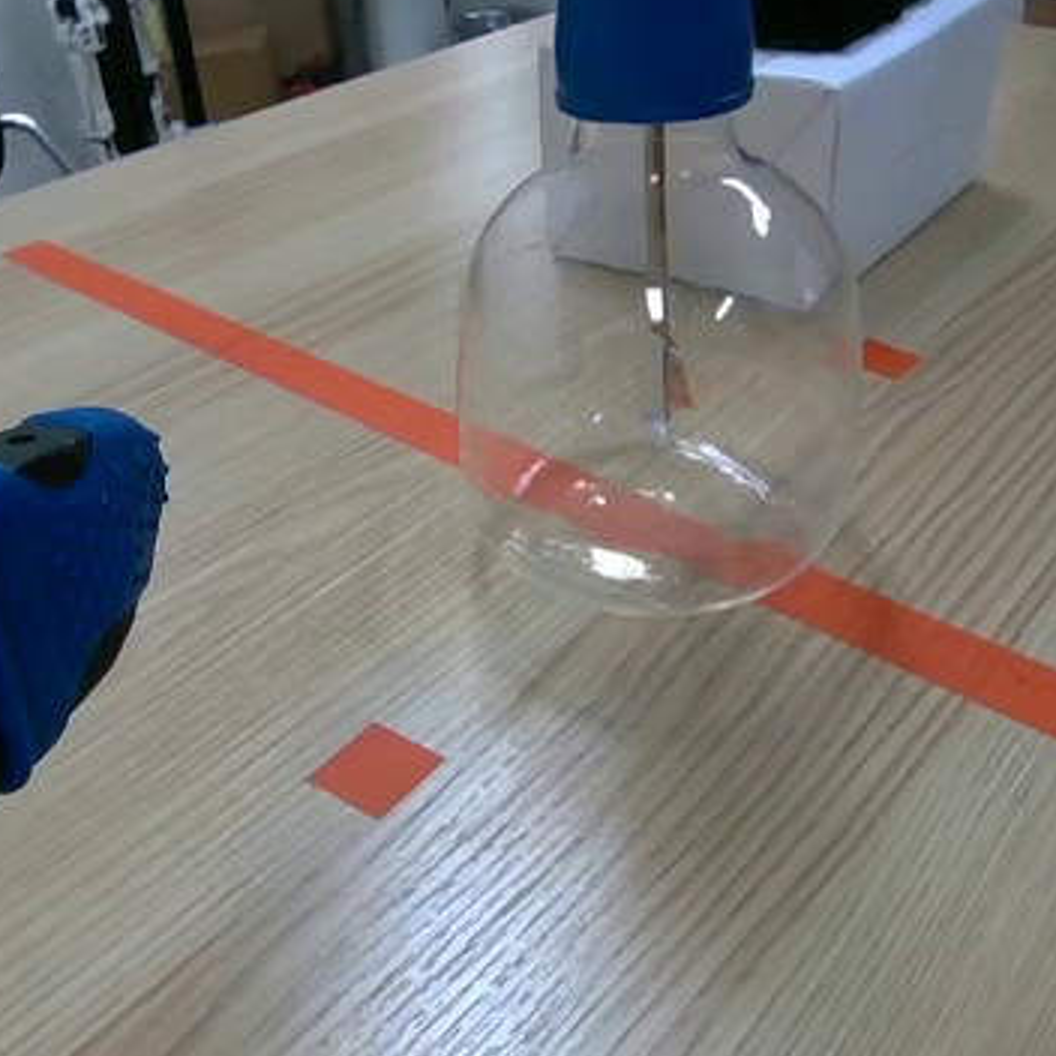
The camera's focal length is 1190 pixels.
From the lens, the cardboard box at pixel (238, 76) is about 2335 mm away.
